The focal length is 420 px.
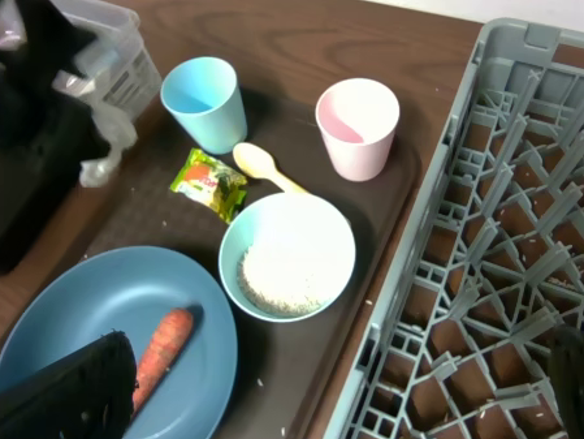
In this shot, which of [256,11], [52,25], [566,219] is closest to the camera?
[52,25]

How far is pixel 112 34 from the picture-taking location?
1.700 feet

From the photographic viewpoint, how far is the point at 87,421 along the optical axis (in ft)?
0.28

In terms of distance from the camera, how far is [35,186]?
51.5 cm

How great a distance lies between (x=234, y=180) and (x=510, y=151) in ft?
0.90

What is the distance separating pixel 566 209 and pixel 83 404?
0.37m

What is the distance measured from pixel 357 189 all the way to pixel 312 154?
0.07 meters

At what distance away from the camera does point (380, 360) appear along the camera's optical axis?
1.151 ft

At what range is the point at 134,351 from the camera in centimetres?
40.2

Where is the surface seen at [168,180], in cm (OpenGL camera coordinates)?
(-13.6, 4.4, -48.5)

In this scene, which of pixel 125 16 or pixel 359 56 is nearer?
pixel 125 16

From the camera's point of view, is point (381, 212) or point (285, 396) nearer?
point (285, 396)

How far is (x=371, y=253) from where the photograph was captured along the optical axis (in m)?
0.41

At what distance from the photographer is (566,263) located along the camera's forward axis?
0.35 metres

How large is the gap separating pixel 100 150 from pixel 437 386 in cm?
38.6

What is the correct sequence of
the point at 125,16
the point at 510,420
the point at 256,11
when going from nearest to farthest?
the point at 510,420, the point at 125,16, the point at 256,11

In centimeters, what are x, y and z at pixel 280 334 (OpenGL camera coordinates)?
(-0.9, -10.4, -38.8)

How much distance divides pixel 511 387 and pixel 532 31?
322 millimetres

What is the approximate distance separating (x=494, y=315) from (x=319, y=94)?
31.6 cm

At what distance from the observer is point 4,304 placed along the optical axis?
0.46 m

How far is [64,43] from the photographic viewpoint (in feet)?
1.17

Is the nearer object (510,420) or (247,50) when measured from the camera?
(510,420)

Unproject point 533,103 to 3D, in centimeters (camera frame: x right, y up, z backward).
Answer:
(26.3, 12.6, -43.1)
